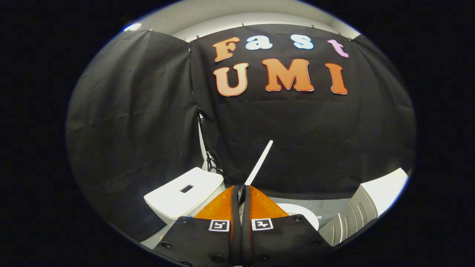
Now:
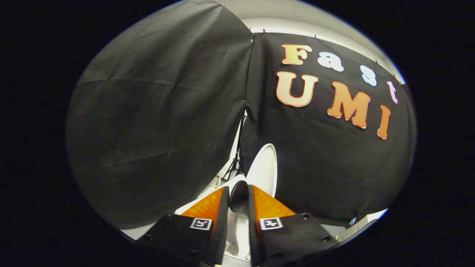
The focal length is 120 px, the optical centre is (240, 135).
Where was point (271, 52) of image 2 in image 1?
[205, 54]
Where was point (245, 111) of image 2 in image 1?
[200, 114]
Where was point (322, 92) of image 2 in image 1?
[255, 73]
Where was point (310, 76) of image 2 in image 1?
[240, 63]
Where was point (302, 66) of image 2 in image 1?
[232, 57]
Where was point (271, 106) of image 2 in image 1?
[219, 102]
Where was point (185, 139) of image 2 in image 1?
[155, 152]
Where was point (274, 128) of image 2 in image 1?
[228, 120]
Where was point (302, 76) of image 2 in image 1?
[234, 66]
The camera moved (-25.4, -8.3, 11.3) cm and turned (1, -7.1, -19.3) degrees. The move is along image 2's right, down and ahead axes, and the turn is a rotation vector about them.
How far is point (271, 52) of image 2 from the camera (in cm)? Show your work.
Same point in image 1: (205, 54)
Lens distortion: too large to triangulate
Estimated depth ≈ 98.4 cm
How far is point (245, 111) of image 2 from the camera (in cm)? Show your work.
Same point in image 1: (200, 114)
Lens distortion: too large to triangulate
Estimated depth ≈ 131.4 cm
